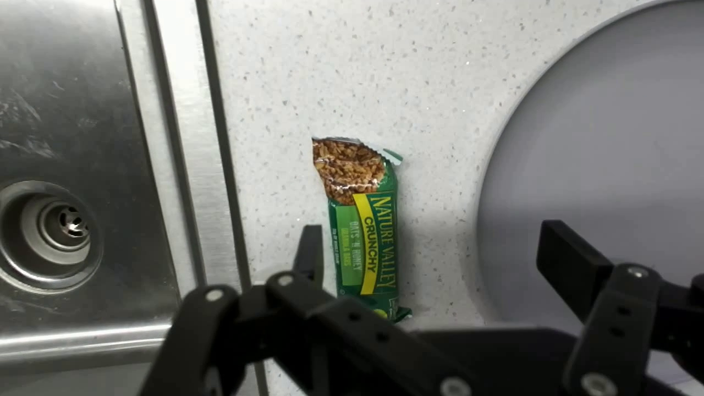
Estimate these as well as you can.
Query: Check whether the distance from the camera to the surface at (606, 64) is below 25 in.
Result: Yes
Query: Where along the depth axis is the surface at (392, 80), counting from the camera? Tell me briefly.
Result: 9.8 in from the camera.
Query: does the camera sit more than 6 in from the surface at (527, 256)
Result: Yes
